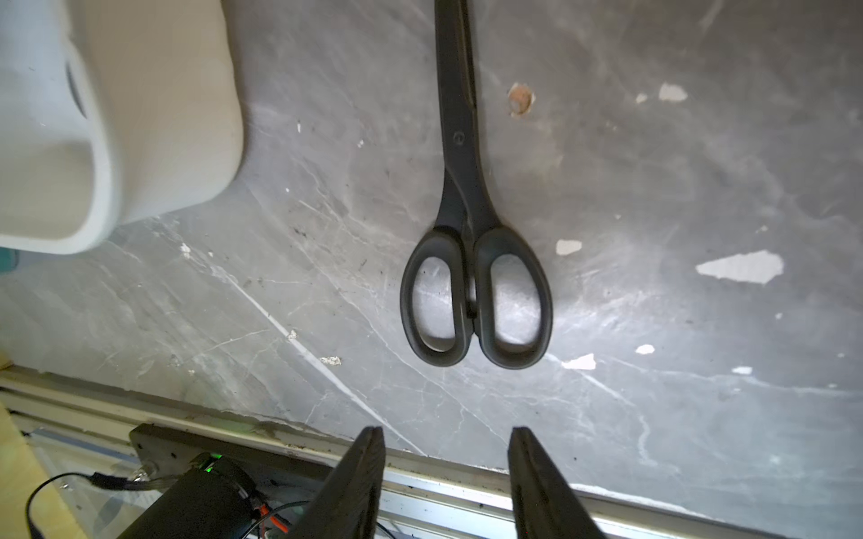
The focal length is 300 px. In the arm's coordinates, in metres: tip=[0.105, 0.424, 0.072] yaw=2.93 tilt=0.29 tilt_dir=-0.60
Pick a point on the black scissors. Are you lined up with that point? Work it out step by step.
Black scissors: at (465, 203)
Where the gripper would land: (474, 338)
Gap right in the image: about -0.006 m
Gap up in the image: about 0.061 m
Image right, in the arm's axes = (cos(yaw), sin(yaw)) = (cos(2.93), sin(2.93)) = (-0.978, 0.210)
Image up, in the arm's axes = (-sin(yaw), cos(yaw)) = (-0.210, -0.978)
Move = gap right * image right + gap up * image up = -0.006 * (-0.978, 0.210) + 0.061 * (-0.210, -0.978) = (-0.007, -0.061) m
Target = tip + move = (0.105, 0.424) + (-0.007, -0.061) = (0.098, 0.363) m
Distance to move = sqrt((-0.007)^2 + (-0.061)^2) = 0.061 m
Lined up (within 0.02 m)? 0.061 >= 0.02, so no
